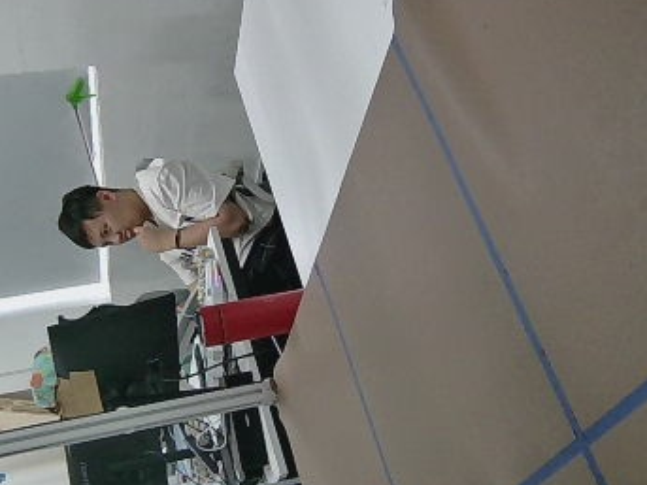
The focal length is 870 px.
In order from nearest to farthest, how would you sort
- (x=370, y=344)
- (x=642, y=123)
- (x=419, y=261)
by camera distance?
(x=642, y=123) < (x=419, y=261) < (x=370, y=344)

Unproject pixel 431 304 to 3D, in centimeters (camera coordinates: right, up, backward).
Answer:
(10.1, -5.9, -82.5)

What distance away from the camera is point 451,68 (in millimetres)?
716

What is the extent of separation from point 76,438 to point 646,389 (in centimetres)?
100.6

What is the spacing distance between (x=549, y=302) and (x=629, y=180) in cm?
13.0

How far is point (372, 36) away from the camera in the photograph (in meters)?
1.12

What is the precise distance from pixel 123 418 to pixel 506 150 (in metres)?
0.91

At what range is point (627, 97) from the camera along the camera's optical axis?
1.720 feet

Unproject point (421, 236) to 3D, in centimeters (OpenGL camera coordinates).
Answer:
(9.1, 0.5, -82.4)

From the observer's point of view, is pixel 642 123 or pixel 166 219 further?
pixel 166 219

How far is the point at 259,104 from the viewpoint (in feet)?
5.52

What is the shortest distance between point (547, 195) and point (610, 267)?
0.08 meters

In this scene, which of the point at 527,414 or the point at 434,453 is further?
the point at 434,453

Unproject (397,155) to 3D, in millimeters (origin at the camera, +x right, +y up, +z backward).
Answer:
(70, 84, -846)

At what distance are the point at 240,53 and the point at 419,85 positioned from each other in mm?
1025

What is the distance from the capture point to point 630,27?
0.51 meters

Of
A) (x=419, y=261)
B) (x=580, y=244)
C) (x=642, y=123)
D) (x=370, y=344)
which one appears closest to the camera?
(x=642, y=123)

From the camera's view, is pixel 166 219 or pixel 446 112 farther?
pixel 166 219

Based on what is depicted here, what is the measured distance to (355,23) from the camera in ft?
3.82

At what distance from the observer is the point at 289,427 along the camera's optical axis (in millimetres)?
1412

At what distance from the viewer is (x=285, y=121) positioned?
1.53m

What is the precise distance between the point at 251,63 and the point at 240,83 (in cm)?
10.9

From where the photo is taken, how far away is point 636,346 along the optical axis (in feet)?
1.81
